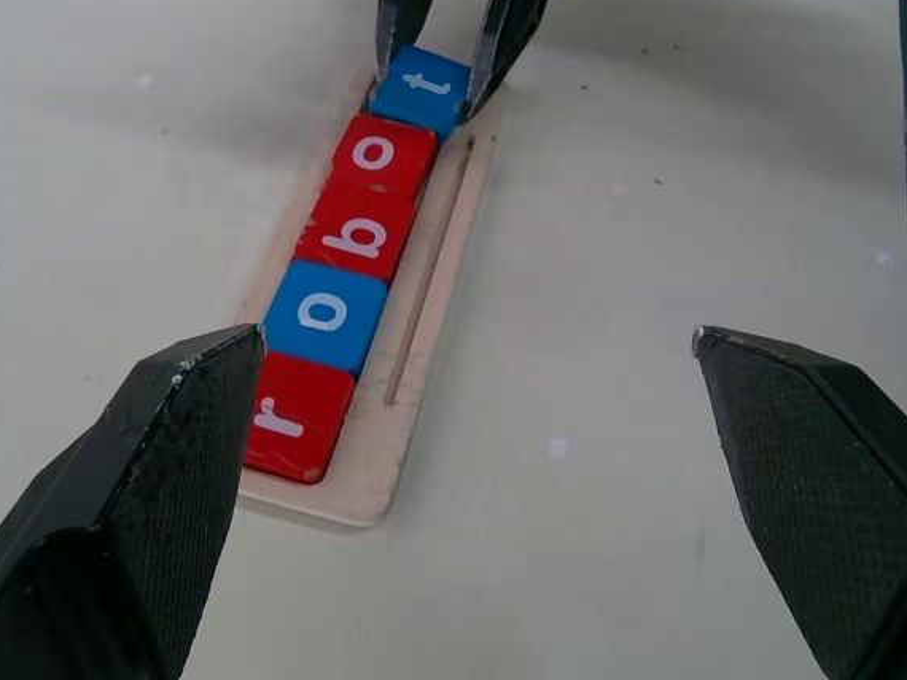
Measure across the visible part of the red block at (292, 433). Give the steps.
Actual size ≈ 3.1 cm
Edge pixels: (281, 475), (312, 363)
Size in the image = √((312 - 281)² + (475 - 363)²) = 116 px
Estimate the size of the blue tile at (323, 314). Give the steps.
Actual size ≈ 3.1 cm
Edge pixels: (274, 300), (375, 329)
Size in the image = √((375 - 274)² + (329 - 300)²) = 105 px
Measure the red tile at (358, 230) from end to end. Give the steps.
Actual size ≈ 3.1 cm
Edge pixels: (310, 217), (404, 243)
Size in the image = √((404 - 310)² + (243 - 217)²) = 98 px
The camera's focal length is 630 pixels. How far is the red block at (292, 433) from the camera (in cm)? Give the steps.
Distance from the camera = focal length · actual size / size in the image = 630 · 3.1 / 116 = 16.8 cm
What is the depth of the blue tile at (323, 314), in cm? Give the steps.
Distance from the camera = focal length · actual size / size in the image = 630 · 3.1 / 105 = 18.6 cm
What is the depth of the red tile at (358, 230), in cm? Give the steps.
Distance from the camera = focal length · actual size / size in the image = 630 · 3.1 / 98 = 19.9 cm
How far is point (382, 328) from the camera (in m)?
0.184
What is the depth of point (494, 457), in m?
0.170
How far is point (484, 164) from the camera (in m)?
0.218
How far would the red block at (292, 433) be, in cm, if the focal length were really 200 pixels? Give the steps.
Distance from the camera = focal length · actual size / size in the image = 200 · 3.1 / 116 = 5.3 cm
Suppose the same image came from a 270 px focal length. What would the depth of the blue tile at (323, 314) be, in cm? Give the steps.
Distance from the camera = focal length · actual size / size in the image = 270 · 3.1 / 105 = 8.0 cm
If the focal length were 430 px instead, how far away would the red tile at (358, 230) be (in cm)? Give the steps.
Distance from the camera = focal length · actual size / size in the image = 430 · 3.1 / 98 = 13.6 cm
